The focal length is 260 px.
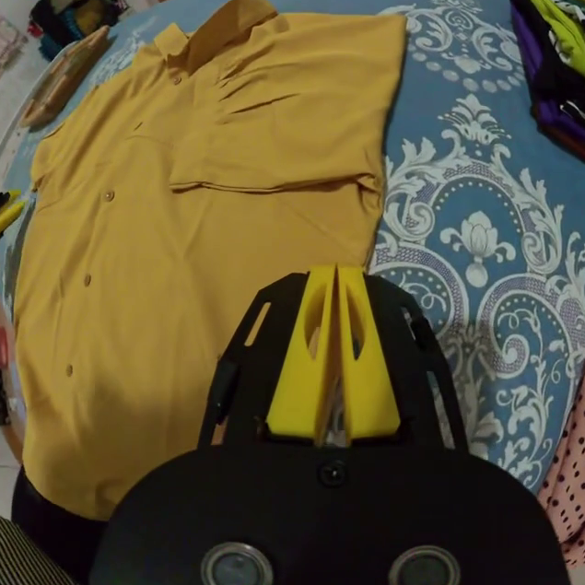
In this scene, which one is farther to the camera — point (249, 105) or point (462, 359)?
point (249, 105)

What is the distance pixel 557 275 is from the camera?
0.178 meters

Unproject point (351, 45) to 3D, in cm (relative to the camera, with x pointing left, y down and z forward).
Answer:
(-6.8, -35.1, 25.7)

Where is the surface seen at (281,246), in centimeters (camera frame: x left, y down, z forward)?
(1.2, -4.7, 26.3)

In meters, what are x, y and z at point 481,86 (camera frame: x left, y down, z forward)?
(-0.253, -0.290, 0.221)

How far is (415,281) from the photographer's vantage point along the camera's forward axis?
0.229m

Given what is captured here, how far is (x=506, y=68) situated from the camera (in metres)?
0.209

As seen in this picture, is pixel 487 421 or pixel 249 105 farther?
pixel 249 105

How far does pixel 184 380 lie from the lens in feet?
0.905

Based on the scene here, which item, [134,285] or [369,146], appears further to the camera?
[134,285]

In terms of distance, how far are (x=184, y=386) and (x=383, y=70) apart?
1.498 ft

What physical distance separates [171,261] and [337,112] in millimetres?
262

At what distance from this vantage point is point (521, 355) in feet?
0.613

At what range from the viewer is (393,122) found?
25.1 cm

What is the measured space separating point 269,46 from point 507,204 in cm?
41.4

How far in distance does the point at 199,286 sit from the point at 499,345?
1.052ft

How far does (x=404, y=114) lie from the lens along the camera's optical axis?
249 mm

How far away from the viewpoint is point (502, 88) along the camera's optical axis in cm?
21.1

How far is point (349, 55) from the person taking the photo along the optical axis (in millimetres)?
255

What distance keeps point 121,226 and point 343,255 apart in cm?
32.3

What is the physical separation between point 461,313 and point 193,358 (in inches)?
11.04
